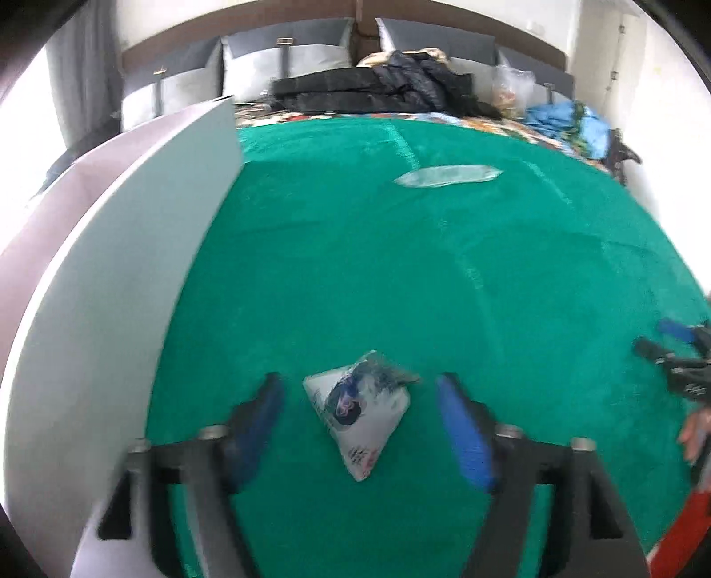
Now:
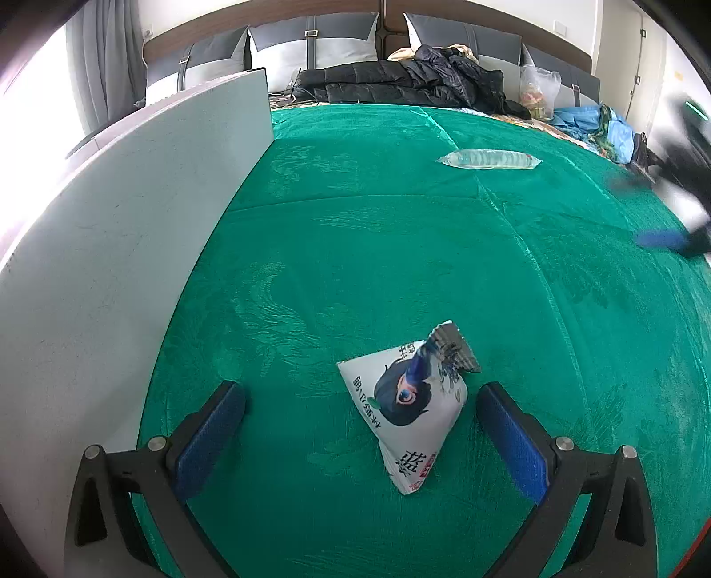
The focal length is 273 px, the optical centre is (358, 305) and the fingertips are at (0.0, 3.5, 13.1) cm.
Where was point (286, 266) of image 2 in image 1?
[256, 296]
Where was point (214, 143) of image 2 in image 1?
[189, 182]
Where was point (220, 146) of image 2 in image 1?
[195, 183]
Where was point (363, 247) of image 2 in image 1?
[321, 274]
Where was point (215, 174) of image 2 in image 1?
[192, 210]
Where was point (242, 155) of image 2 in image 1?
[215, 187]
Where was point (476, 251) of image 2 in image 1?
[420, 273]
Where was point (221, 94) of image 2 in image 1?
[195, 132]
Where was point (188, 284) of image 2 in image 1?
[173, 315]
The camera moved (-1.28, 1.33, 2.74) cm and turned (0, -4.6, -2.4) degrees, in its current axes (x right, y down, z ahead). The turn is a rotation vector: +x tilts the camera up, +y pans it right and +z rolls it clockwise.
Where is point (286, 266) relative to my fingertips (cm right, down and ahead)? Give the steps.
Match in image 1: (256, 296)
Lens distortion: small
Without the rotation = (256, 296) rotated by (0, 4.6, 2.4) degrees = (281, 293)
Parallax in y = 293 - 266 = 27 px
Pixels from centre = 293 - 305 = -12 px
Depth = (focal length · move down - pixels from centre · move ahead) / parallax = (273 · 1.33 - (-12) · 2.74) / 27 = (363.09 - (-32.88)) / 27 = 395.97 / 27 = 14.7 cm
Right of the camera = (x - centre x) · depth / focal length = (286 - 358) · 14.7 / 273 = -3.9 cm
Down from the camera = (y - centre y) · depth / focal length = (266 - 305) · 14.7 / 273 = -2.1 cm
Offset = (right, down, depth) - fingertips = (-3.9, -2.1, 14.7) - (0.0, 3.5, 13.1) = (-3.9, -5.6, 1.6) cm
Between the fingers? no
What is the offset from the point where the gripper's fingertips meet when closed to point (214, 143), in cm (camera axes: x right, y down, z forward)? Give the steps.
Match in image 1: (189, 182)
Lens distortion: too large to triangulate
Estimated depth ≈ 15.1 cm
Right of the camera ≈ -10.4 cm
Down from the camera ≈ -11.6 cm
Offset = (right, down, depth) - fingertips = (-10.4, -11.6, 15.1) - (0.0, 3.5, 13.1) = (-10.4, -15.1, 2.0) cm
Between the fingers? no
